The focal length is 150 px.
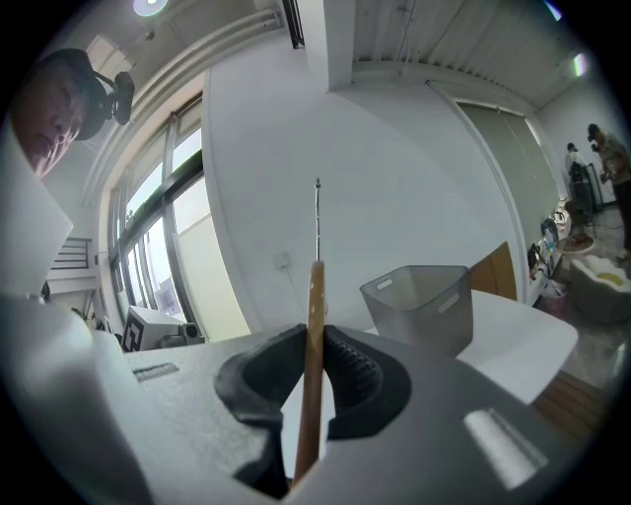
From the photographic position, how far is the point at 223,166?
3.078 ft

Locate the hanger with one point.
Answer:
[315,317]

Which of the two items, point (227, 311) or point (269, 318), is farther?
point (227, 311)

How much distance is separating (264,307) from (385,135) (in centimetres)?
141.2

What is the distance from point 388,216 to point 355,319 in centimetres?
63.4

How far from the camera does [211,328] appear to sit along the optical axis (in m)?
1.276

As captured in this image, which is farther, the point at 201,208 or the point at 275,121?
the point at 201,208

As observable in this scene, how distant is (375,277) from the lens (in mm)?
811

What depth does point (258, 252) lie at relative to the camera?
0.882m

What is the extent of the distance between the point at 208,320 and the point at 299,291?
3.973ft

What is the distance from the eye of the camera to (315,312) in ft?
0.342

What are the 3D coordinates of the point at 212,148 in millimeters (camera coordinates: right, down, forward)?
(-873, -873, 962)

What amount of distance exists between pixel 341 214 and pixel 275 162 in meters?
0.573

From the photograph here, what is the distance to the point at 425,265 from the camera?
1.636 ft

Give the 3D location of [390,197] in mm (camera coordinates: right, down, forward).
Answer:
(457, -326, 820)

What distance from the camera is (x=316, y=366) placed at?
89mm

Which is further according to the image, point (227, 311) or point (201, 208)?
point (201, 208)

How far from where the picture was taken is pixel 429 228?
2.601ft
